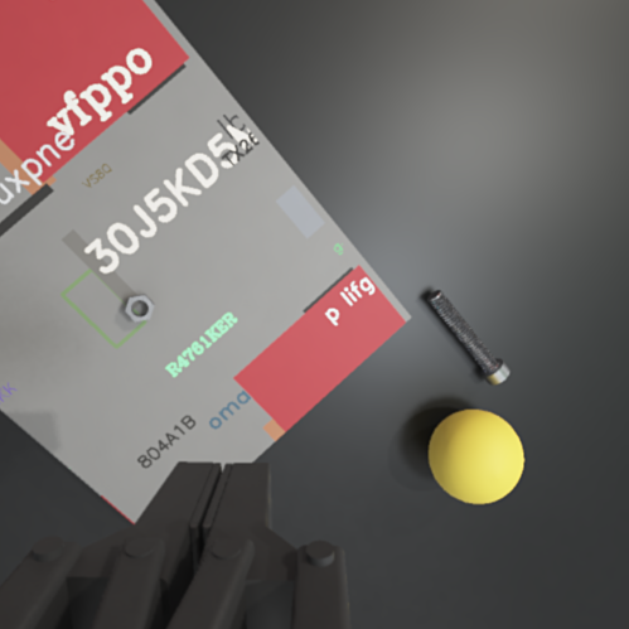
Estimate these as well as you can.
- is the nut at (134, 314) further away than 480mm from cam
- no
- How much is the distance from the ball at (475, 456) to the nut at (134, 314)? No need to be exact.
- ~15cm
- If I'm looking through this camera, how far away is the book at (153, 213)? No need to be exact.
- Maybe 22cm.
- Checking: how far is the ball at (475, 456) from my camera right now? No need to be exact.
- About 24cm.
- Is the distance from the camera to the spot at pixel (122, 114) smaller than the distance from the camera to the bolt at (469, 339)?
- yes
